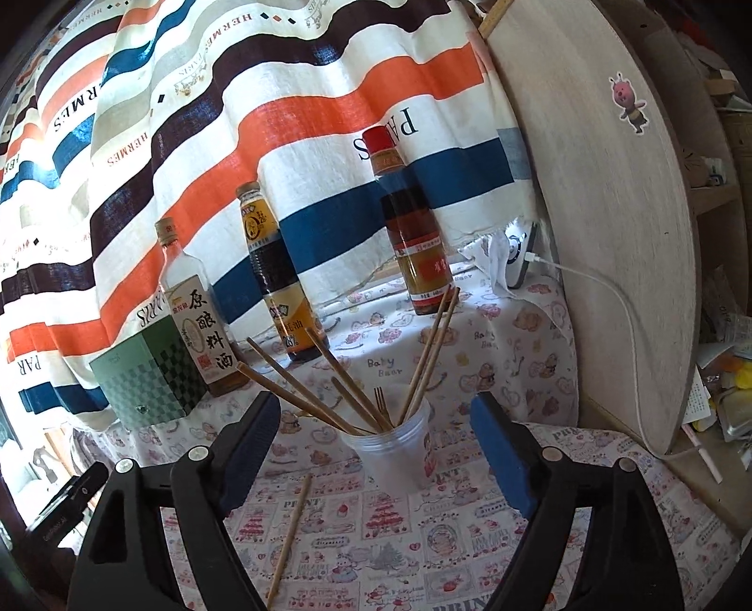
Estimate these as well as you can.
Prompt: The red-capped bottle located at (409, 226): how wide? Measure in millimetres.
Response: 62mm.

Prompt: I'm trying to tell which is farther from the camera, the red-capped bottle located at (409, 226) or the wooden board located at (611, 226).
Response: The red-capped bottle.

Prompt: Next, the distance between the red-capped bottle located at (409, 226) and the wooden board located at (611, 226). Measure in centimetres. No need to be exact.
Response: 23cm.

